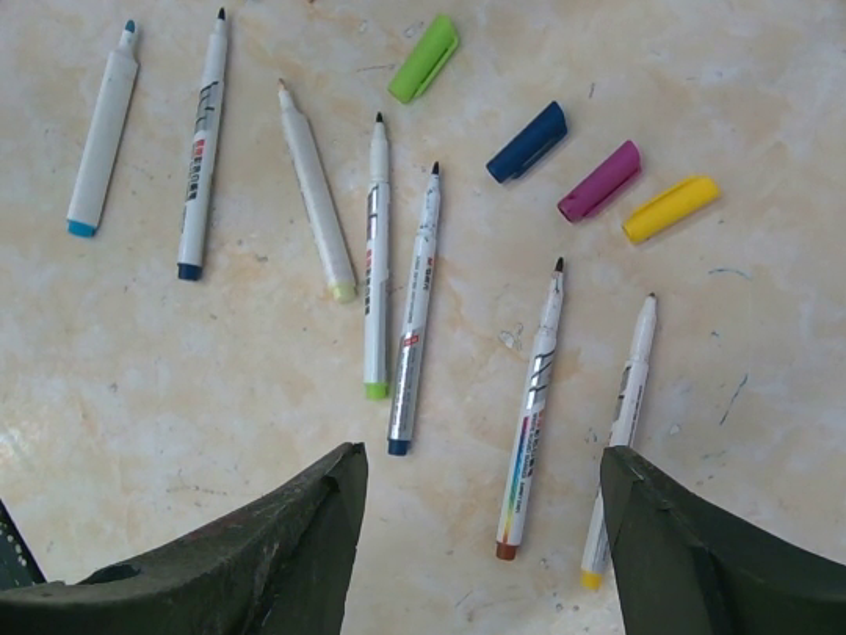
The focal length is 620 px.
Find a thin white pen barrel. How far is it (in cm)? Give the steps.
Pixel: (119, 72)
Endpoints: (82, 221), (130, 33)
Apparent size = sqrt((130 - 82)^2 + (221 - 33)^2) = 194 px
Actual size: about 9.8 cm
Distance = focal length * actual size / apparent size = 620 * 9.8 / 194 = 31.3 cm
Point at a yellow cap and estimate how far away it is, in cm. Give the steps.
Pixel: (691, 195)
Endpoints: (627, 232), (713, 182)
Apparent size = sqrt((713 - 627)^2 + (232 - 182)^2) = 99 px
Actual size: about 4.2 cm
Distance = focal length * actual size / apparent size = 620 * 4.2 / 99 = 26.3 cm
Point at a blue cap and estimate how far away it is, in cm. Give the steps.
Pixel: (549, 127)
Endpoints: (495, 179), (563, 114)
Apparent size = sqrt((563 - 495)^2 + (179 - 114)^2) = 94 px
Actual size: about 4.1 cm
Distance = focal length * actual size / apparent size = 620 * 4.1 / 94 = 27.0 cm
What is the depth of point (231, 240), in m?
0.30
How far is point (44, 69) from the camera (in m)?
0.32
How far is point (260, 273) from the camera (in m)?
0.30
